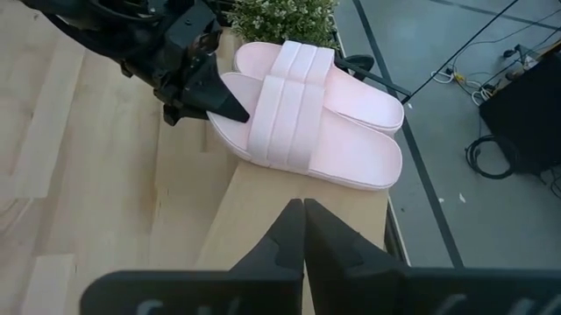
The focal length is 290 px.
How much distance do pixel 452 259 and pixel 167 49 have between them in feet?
5.903

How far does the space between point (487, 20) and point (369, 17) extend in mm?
1611

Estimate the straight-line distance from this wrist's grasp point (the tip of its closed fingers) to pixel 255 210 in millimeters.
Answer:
212

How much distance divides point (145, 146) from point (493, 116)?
8.182ft

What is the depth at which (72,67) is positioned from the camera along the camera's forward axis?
19.75 inches

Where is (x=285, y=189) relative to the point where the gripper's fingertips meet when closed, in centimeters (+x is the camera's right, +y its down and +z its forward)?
(-0.1, 1.6, 22.8)

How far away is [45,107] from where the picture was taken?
456 mm

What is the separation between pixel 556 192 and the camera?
2009 mm

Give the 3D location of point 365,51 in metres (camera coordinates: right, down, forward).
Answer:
(0.702, -0.871, 2.254)

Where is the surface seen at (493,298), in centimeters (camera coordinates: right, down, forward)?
(2.8, 1.8, 3.7)

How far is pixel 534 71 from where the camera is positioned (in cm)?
186.1

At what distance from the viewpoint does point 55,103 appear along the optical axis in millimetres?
462

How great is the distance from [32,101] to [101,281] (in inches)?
22.52

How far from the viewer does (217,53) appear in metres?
0.611

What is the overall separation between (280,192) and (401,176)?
158.7cm

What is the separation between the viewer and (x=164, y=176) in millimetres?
456

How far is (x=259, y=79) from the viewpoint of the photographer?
357mm

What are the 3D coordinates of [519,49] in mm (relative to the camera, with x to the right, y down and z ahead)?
(2315, -1066, 2696)

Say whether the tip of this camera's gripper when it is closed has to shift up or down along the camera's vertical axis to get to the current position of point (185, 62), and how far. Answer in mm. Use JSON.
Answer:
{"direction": "up", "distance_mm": 112}

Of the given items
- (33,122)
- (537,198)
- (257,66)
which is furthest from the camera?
(537,198)

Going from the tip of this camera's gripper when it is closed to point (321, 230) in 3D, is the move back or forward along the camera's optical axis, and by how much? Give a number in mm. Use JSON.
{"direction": "back", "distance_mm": 32}

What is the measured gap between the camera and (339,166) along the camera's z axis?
1.121ft

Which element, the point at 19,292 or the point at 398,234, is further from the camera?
the point at 398,234

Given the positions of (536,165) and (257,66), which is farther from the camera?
(536,165)

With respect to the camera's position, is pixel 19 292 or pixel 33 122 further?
pixel 33 122

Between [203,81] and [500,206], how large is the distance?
218.6 centimetres

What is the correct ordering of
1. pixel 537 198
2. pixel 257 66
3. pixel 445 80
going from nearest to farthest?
pixel 257 66, pixel 537 198, pixel 445 80
